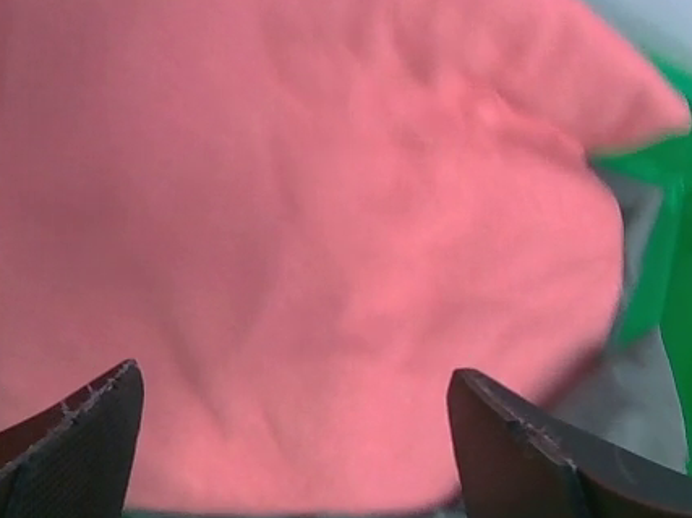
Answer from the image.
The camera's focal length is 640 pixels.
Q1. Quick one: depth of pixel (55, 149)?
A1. approximately 18.0 centimeters

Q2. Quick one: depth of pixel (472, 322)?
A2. approximately 24.6 centimeters

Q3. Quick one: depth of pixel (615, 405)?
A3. approximately 26.5 centimeters

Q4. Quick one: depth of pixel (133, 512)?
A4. approximately 19.9 centimeters

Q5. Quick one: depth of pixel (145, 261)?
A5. approximately 18.5 centimeters

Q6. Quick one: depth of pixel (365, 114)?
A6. approximately 22.4 centimeters

